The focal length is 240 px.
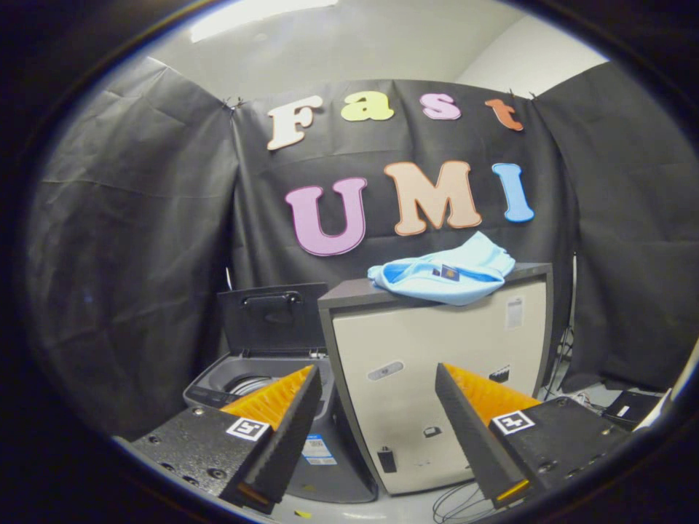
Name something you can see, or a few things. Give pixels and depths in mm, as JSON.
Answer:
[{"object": "crumpled light blue cloth garment", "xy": [451, 276], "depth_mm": 300}, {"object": "handle", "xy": [273, 316], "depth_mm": 648}, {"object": "dark grey top-loading washing machine", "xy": [229, 386], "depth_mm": 575}]

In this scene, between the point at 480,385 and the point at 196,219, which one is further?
the point at 196,219

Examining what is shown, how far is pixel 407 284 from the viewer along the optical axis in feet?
0.98

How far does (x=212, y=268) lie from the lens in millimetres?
757

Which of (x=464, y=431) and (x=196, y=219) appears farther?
(x=196, y=219)

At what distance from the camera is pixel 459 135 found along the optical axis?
77.4 cm

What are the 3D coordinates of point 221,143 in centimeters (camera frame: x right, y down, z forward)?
(-56.1, -57.5, 78.3)

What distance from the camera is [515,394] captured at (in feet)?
0.25

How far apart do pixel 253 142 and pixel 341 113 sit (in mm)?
396

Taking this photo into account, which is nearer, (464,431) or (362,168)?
(464,431)

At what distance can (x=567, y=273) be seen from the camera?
76.4cm

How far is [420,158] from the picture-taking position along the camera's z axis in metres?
0.80

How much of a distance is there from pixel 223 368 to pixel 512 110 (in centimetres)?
173.7

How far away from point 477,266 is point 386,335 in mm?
171

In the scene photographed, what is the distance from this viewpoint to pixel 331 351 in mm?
331

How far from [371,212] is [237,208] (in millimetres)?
509

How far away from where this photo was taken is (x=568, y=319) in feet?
2.67

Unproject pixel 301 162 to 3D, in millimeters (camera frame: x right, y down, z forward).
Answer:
(-196, -441, 844)
